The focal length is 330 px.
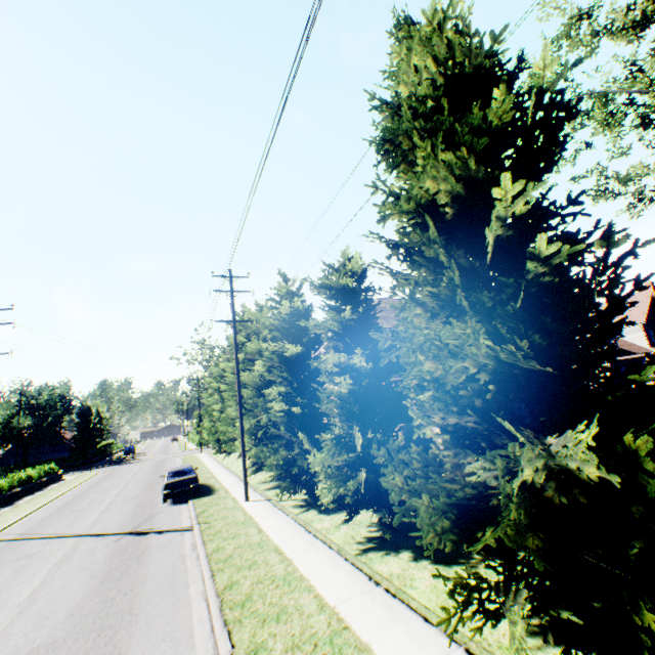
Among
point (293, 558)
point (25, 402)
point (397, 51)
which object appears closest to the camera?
point (397, 51)

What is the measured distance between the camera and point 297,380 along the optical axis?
50.4ft

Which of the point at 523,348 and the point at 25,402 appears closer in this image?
the point at 523,348

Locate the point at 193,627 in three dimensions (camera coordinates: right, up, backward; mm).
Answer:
(-2695, -6062, -6609)

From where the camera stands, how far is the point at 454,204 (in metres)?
5.71

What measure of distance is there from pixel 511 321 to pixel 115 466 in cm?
5406

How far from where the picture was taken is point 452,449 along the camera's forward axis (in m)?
7.04

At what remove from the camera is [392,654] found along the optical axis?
5.06 metres

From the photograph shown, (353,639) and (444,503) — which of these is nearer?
(444,503)

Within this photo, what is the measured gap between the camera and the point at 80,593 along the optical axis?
8.77 m

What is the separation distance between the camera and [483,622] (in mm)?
4703

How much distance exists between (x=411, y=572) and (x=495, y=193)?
317 inches

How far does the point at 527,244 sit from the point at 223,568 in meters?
10.5

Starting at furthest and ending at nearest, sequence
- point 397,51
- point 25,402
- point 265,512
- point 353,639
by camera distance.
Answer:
point 25,402 > point 265,512 > point 397,51 > point 353,639

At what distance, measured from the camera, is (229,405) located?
29.8 meters

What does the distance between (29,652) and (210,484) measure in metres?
15.1

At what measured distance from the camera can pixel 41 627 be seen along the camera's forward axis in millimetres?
7355

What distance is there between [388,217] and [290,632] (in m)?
8.20

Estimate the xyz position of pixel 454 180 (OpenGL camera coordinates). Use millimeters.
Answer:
(2164, 2494, -5562)

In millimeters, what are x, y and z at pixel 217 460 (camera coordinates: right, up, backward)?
(-11453, -13797, -34094)

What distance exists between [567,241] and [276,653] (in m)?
8.34

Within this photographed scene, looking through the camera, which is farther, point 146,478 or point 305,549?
point 146,478

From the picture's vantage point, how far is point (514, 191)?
15.5ft
